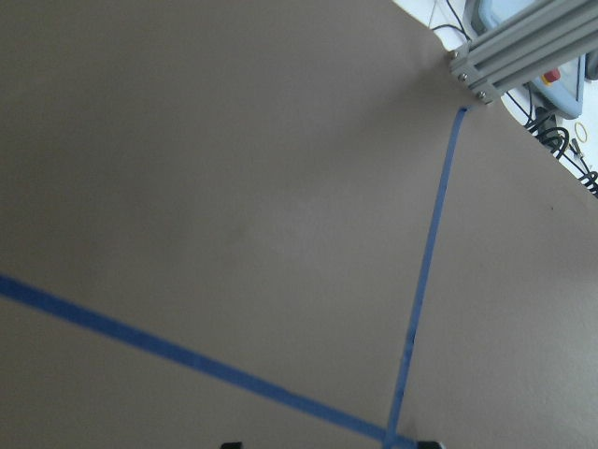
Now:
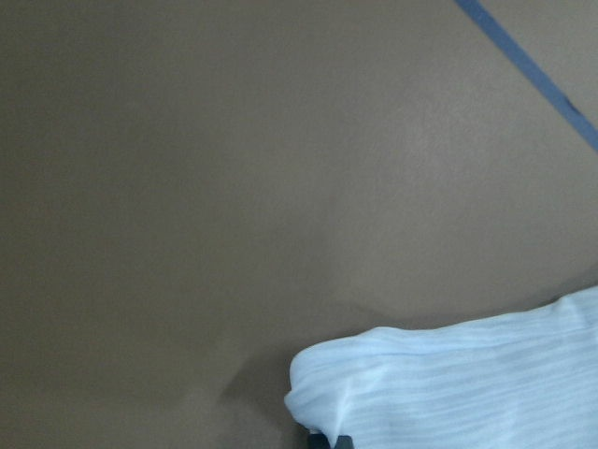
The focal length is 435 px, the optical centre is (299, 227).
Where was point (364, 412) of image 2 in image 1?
out of view
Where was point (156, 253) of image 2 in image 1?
out of view
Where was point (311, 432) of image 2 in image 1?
out of view
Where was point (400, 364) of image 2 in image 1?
out of view
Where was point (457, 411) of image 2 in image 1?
out of view
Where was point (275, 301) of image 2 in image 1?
out of view
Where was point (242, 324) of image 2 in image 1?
out of view
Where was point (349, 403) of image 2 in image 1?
out of view
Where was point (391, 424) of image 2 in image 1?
out of view
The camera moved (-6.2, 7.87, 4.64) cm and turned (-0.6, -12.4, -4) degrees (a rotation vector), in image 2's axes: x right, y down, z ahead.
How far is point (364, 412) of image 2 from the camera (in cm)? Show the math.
In image 1: out of view, so can't triangulate
Depth by eye ≈ 18.7 cm
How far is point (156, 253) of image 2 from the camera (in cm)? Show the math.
In image 1: out of view, so can't triangulate
Depth by eye ≈ 17.4 cm
